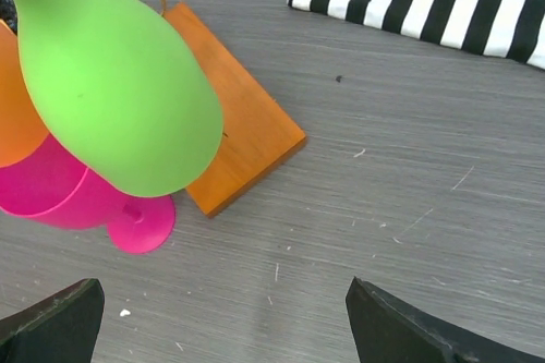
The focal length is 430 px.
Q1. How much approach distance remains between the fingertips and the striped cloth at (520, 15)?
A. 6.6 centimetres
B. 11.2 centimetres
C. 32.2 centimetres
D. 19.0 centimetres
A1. C

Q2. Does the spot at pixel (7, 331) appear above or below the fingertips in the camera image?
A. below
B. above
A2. A

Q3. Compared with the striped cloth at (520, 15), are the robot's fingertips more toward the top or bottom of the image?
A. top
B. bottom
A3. B

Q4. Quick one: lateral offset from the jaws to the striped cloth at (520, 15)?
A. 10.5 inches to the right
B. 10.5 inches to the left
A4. A

